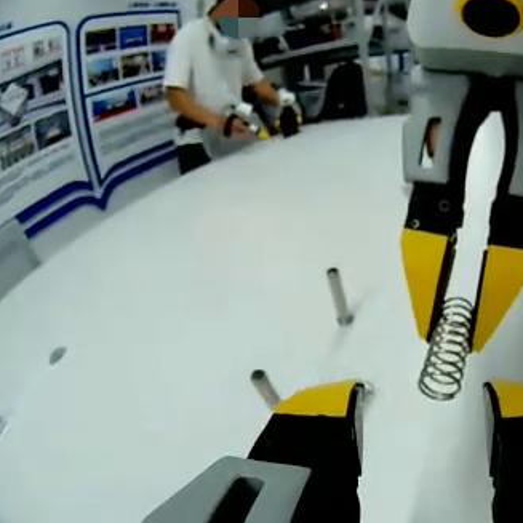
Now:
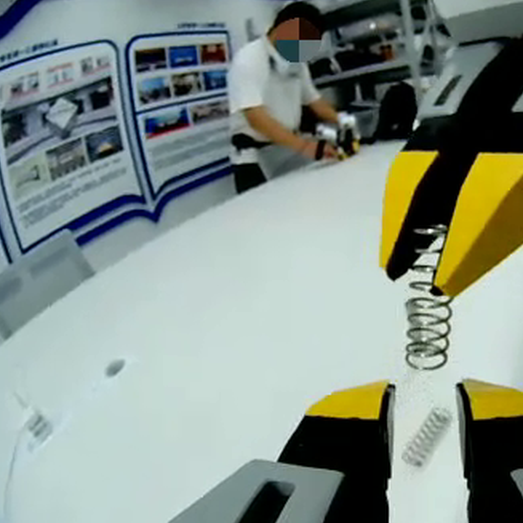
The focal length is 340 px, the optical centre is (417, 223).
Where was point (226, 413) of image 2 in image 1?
[170, 397]
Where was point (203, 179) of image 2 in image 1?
[150, 163]
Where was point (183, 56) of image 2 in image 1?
[133, 37]
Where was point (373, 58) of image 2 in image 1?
[322, 37]
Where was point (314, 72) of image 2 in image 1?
[259, 51]
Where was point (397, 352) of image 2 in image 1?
[330, 329]
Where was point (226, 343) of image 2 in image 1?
[168, 325]
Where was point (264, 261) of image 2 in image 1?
[206, 242]
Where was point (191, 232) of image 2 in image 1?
[136, 217]
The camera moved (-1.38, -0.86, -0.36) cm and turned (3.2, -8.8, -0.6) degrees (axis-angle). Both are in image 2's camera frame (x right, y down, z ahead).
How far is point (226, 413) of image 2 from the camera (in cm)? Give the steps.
Match in image 1: (170, 397)
Lens distortion: too large to triangulate
Estimated depth ~ 25.2 cm
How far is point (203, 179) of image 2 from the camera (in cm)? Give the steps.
Match in image 1: (150, 163)
Lens distortion: too large to triangulate
Estimated depth ~ 208.5 cm
